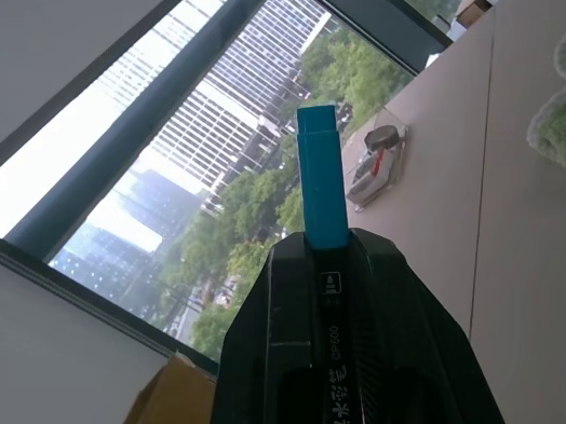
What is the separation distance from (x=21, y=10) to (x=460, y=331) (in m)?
1.123

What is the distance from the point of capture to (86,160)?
1028 millimetres

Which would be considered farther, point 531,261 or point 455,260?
point 455,260

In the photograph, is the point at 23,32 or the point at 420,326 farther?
the point at 23,32

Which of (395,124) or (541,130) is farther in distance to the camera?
(395,124)

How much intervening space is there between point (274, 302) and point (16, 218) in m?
1.020

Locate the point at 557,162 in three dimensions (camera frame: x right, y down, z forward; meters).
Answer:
(0.170, -0.031, 0.260)

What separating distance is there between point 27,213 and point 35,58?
345 mm

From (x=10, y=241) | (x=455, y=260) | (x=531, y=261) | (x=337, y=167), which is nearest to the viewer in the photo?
(x=337, y=167)

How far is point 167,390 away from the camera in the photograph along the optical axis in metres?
0.404

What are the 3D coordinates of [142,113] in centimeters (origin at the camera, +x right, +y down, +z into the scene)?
(-38.5, -27.0, 115.8)

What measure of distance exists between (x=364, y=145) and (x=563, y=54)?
343 millimetres

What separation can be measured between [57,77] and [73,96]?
0.186ft

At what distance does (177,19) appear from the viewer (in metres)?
1.306

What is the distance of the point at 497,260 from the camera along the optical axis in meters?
0.288

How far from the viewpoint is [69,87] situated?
1019 millimetres

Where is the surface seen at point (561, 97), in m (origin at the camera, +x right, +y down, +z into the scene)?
(0.177, -0.073, 0.266)

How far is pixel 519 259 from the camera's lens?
27.1cm

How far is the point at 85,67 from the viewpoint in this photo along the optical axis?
1.061m

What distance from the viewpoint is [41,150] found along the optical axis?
38.19 inches

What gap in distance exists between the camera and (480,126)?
407mm

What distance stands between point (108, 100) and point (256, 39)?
0.758 meters

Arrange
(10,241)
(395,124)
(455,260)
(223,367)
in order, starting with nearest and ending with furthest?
(223,367) < (455,260) < (395,124) < (10,241)
